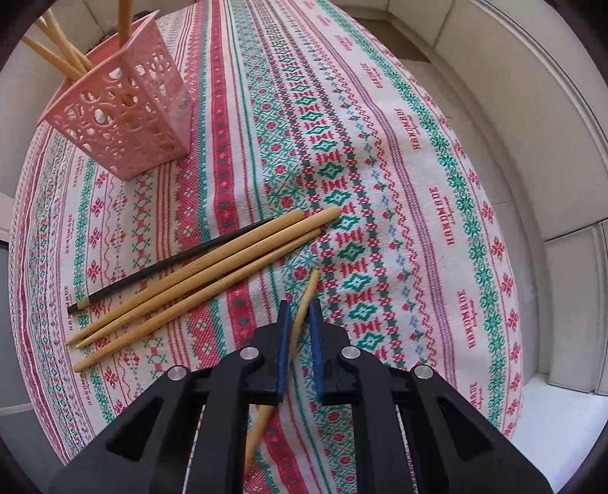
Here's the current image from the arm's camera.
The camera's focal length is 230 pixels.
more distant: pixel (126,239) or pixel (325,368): Pixel (126,239).
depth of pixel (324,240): 0.133 meters.
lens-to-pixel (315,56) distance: 0.171 meters.
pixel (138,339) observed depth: 0.120 meters.
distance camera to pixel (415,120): 0.151 meters.
